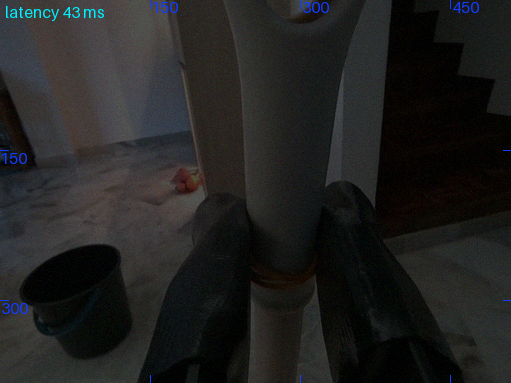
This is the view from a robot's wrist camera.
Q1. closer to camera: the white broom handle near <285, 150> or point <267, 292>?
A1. The white broom handle near <285, 150> is closest.

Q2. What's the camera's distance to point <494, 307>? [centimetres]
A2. It's about 98.2cm away.

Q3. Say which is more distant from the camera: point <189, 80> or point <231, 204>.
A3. Point <189, 80> is the more distant one.

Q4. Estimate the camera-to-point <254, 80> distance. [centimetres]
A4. I'd say 6.6cm.

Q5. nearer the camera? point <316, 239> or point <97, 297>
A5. The nearer one is point <316, 239>.

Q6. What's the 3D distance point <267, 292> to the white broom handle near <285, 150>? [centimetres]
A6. roughly 4.4cm

